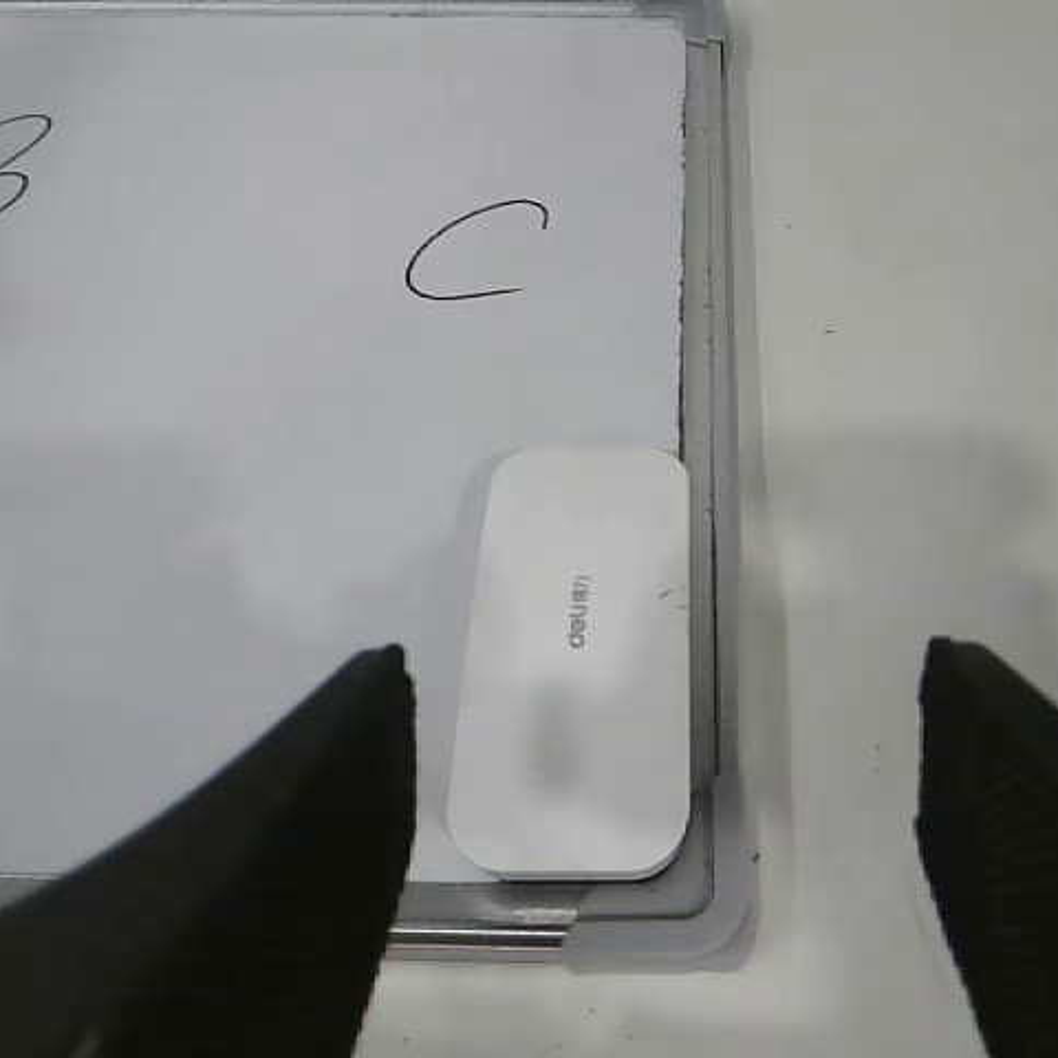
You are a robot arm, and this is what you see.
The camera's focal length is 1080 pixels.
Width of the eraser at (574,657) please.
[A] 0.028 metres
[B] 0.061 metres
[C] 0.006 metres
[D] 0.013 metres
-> B
